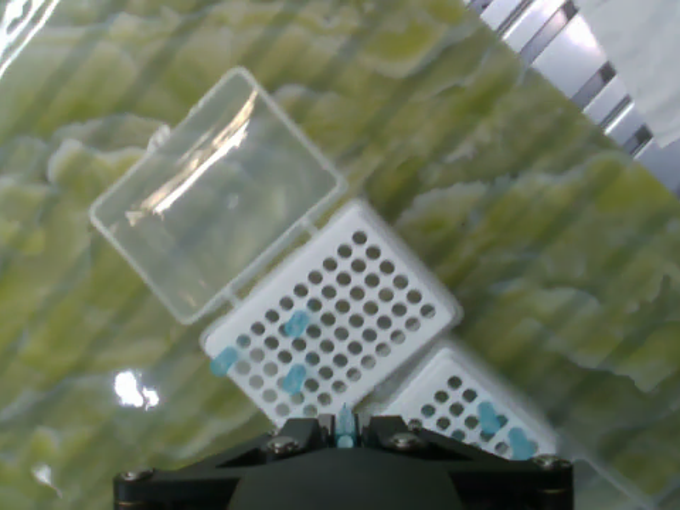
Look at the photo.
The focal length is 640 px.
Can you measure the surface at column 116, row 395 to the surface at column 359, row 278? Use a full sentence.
The vector from the surface at column 116, row 395 to the surface at column 359, row 278 has a length of 7.4 inches.

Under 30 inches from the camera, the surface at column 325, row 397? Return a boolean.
True

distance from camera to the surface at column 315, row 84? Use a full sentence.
In this image, the depth of the surface at column 315, row 84 is roughly 14.6 inches.

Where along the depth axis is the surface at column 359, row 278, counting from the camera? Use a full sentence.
The depth of the surface at column 359, row 278 is 13.0 inches.

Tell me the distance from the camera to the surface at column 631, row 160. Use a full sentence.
The depth at the surface at column 631, row 160 is 14.3 inches.

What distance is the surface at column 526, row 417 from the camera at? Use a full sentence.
From the lens, the surface at column 526, row 417 is about 13.2 inches away.

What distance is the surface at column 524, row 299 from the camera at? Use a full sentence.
Judging by eye, the surface at column 524, row 299 is 14.9 inches from the camera.

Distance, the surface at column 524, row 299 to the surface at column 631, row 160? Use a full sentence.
The real-world distance between the surface at column 524, row 299 and the surface at column 631, row 160 is approximately 3.9 inches.

